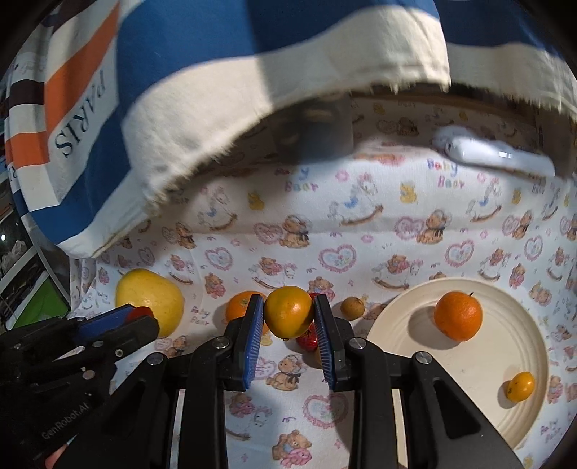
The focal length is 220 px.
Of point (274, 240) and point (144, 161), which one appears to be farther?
point (274, 240)

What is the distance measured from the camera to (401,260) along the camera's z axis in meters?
0.20

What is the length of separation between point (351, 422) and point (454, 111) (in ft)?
1.24

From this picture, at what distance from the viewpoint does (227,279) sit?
260mm

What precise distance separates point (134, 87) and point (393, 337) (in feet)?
0.83

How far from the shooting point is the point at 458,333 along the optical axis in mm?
132

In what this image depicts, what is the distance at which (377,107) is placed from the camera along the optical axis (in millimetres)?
231

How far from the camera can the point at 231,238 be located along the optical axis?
0.23 metres

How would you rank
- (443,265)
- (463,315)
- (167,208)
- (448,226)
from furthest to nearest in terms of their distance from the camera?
(167,208) → (443,265) → (448,226) → (463,315)

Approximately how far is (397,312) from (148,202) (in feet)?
0.70

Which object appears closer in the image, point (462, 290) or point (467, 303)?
point (467, 303)

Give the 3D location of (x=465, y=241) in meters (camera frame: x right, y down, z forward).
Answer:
(0.177, -0.002, 0.171)

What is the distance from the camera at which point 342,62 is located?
0.309 ft

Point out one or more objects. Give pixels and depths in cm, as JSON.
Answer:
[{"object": "yellow-orange citrus", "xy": [289, 311], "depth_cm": 11.1}, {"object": "cream round plate", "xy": [397, 325], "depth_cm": 17.9}]

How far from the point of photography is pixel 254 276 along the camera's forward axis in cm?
24.7

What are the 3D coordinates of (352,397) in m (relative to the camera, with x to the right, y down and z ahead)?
(0.051, 0.124, 0.142)

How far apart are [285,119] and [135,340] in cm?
20.0

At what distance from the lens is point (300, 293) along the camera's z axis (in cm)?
11.8
